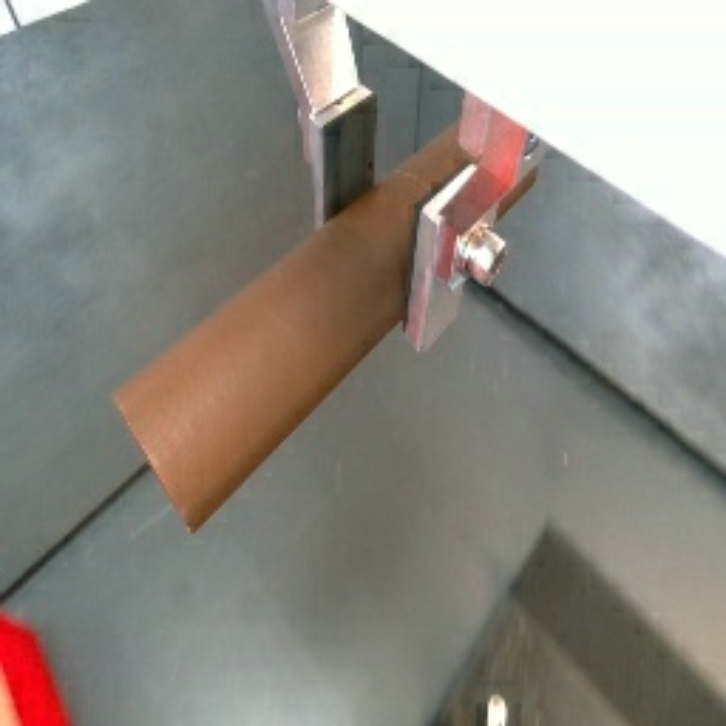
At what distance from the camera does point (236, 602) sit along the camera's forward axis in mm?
263

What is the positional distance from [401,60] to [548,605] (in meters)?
0.348

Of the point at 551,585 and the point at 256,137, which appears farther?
the point at 256,137

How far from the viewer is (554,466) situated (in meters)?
0.301

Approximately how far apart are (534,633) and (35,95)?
1.227ft

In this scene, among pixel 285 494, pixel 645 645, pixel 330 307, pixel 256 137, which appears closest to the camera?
pixel 330 307

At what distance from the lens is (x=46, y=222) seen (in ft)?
0.879

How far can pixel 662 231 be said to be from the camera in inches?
12.17

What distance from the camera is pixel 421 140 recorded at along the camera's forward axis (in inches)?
16.04

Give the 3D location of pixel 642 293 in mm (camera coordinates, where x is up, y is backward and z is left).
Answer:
(39, -314, -205)

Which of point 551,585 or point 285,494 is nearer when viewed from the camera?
point 551,585

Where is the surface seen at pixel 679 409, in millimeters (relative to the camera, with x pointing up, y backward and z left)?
(-22, -300, -222)

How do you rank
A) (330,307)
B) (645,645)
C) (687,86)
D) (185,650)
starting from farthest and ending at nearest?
(185,650) > (645,645) > (330,307) > (687,86)

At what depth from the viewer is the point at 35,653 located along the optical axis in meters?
0.243

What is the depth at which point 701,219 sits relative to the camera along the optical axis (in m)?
0.060

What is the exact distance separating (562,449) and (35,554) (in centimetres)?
34.4

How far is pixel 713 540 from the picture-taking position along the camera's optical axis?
275 mm

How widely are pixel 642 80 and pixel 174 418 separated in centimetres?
9.8

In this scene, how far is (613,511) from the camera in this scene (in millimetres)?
285

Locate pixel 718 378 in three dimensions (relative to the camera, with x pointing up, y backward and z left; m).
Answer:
(-0.006, -0.290, -0.240)

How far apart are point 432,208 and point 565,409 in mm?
255

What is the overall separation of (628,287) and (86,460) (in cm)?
38.1
